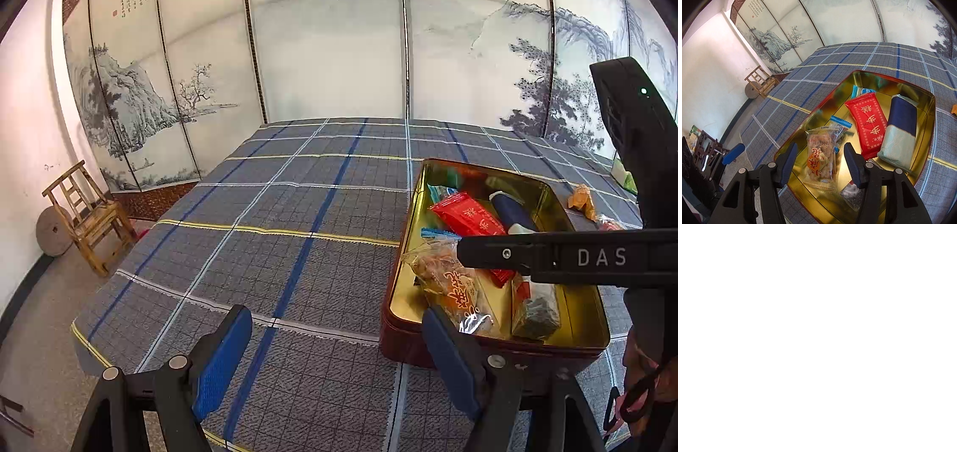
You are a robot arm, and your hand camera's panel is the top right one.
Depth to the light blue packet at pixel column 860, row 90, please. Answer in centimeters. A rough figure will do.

The camera is 19 centimeters from the light blue packet at pixel column 860, row 90.

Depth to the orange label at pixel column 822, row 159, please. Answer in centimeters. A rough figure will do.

The camera is 14 centimeters from the orange label at pixel column 822, row 159.

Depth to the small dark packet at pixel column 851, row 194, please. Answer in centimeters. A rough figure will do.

The camera is 10 centimeters from the small dark packet at pixel column 851, row 194.

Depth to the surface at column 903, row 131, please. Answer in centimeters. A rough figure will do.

The camera is 12 centimeters from the surface at column 903, row 131.

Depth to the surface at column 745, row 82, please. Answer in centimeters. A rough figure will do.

The camera is 223 centimeters from the surface at column 745, row 82.

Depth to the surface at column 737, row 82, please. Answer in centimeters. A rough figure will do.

The camera is 205 centimeters from the surface at column 737, row 82.

